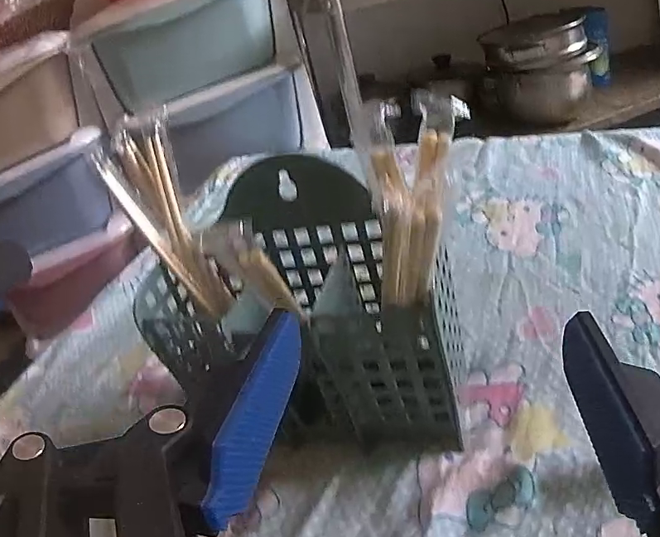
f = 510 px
1. What distance is the holder @ (x=387, y=355) from the camera at?
Somewhere near 24.7cm.
2. How much farther off is point (x=590, y=1) than point (x=567, y=459)?
92.3cm.
3. which is deeper point (x=409, y=38) or point (x=546, y=300)
The farther one is point (x=409, y=38).
